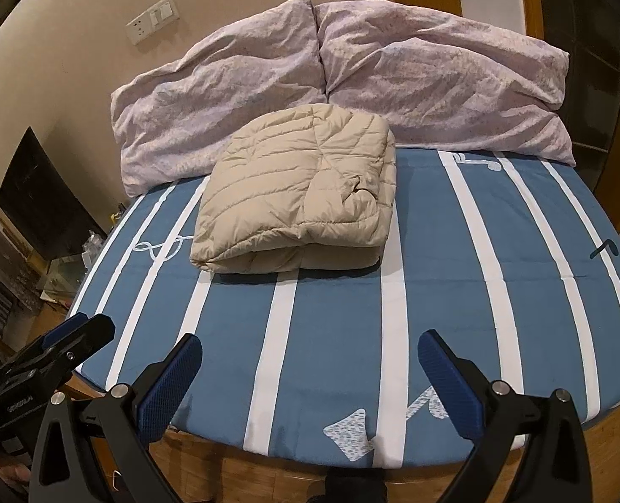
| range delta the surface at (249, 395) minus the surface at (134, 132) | -302 millimetres |
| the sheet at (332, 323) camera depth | 278 millimetres |
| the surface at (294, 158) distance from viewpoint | 337 millimetres |
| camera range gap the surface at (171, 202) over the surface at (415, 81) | 182 millimetres |
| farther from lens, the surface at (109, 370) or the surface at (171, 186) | the surface at (171, 186) |
